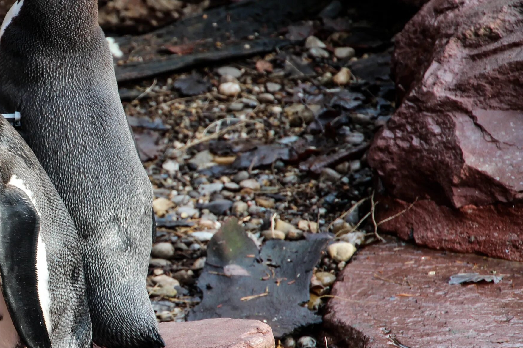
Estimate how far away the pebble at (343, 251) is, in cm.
750.0
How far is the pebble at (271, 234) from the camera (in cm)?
785.9
